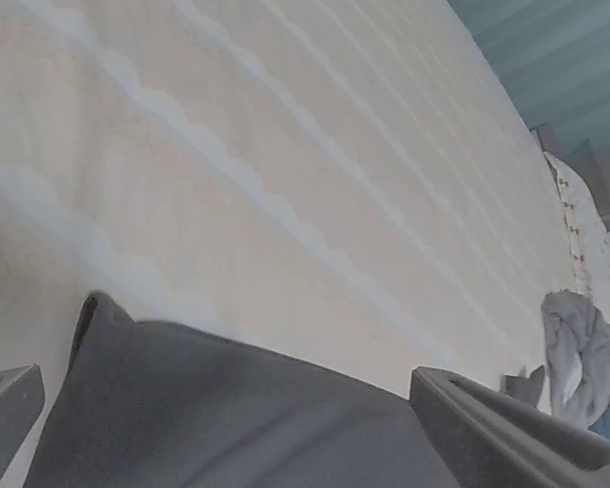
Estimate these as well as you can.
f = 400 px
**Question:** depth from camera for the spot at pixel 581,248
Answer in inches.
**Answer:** about 45.8 inches

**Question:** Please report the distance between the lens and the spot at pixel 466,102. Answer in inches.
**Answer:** about 25.3 inches

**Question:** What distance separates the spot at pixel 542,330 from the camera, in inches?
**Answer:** about 24.9 inches

